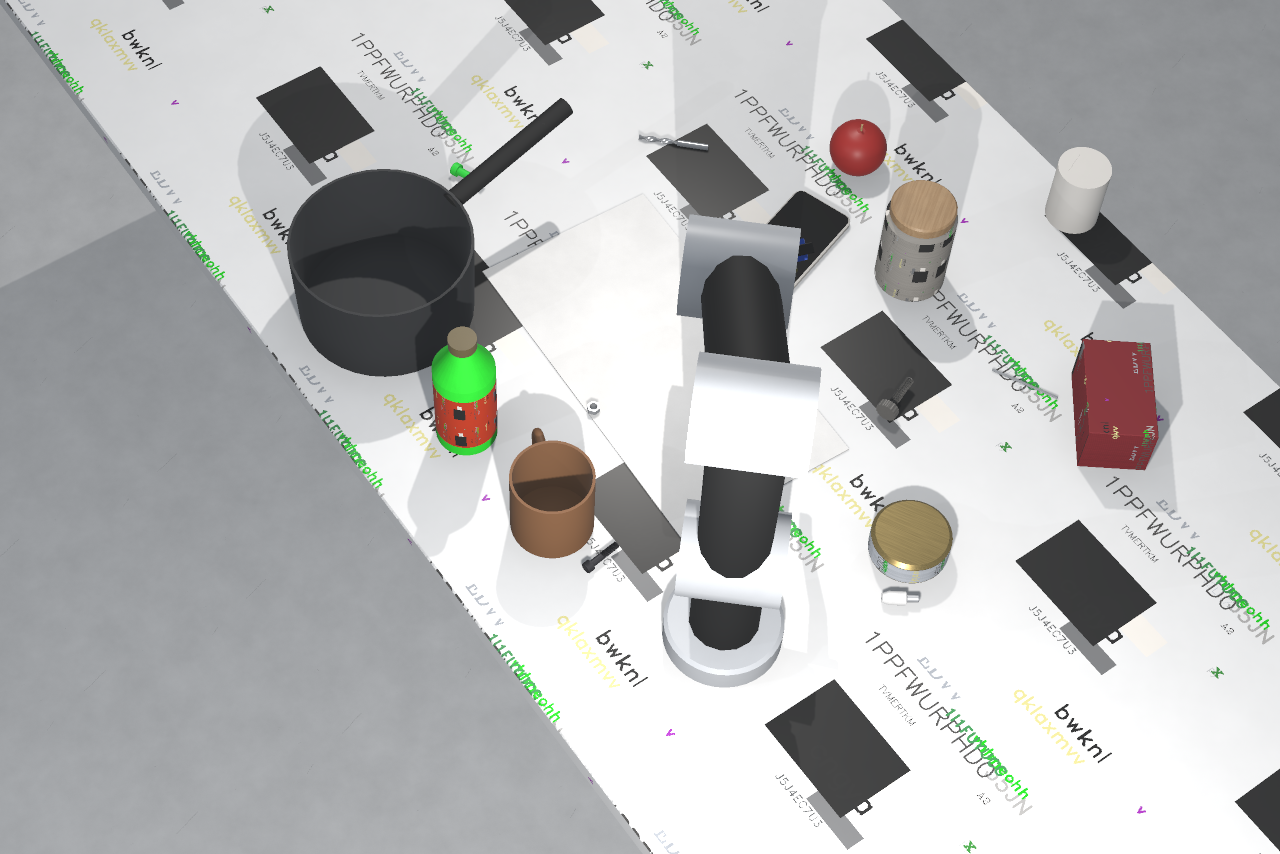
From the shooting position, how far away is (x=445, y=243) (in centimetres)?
255.5

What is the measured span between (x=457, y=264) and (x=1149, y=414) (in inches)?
30.64

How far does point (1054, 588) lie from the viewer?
7.760ft

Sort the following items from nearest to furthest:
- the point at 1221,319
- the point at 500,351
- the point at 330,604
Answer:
the point at 500,351
the point at 330,604
the point at 1221,319

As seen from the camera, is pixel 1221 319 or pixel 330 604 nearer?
pixel 330 604

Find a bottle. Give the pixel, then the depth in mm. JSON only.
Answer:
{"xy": [465, 394], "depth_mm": 2332}

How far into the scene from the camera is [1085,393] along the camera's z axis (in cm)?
242.7

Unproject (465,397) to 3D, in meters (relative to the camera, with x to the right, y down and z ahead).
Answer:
(-0.179, -0.030, 2.336)

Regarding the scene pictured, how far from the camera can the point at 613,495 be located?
7.901 feet

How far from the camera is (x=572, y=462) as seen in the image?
7.733ft

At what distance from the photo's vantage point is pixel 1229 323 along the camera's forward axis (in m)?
3.50

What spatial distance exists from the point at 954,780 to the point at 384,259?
0.86 metres

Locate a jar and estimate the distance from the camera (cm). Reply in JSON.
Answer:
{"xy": [916, 240], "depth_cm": 246.7}

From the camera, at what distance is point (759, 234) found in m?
2.03

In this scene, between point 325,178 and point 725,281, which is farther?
point 325,178

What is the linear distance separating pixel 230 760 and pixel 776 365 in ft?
4.74

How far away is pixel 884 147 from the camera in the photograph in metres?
2.63

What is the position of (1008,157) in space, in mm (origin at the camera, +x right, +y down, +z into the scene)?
(434, -317, 2682)

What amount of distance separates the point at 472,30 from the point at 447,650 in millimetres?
881
